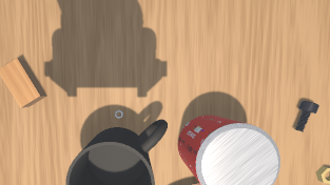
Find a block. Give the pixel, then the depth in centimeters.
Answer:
[22, 83], 30.4 centimeters

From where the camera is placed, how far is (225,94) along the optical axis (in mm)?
359

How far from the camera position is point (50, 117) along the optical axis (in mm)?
332

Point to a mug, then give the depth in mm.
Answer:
[114,175], 337 mm

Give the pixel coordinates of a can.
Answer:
(230, 158)

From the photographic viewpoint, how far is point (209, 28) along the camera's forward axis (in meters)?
0.357

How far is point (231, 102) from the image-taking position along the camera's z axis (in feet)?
1.180

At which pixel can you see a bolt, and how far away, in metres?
[306, 113], 0.357 metres

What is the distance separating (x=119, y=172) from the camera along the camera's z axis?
1.108 ft
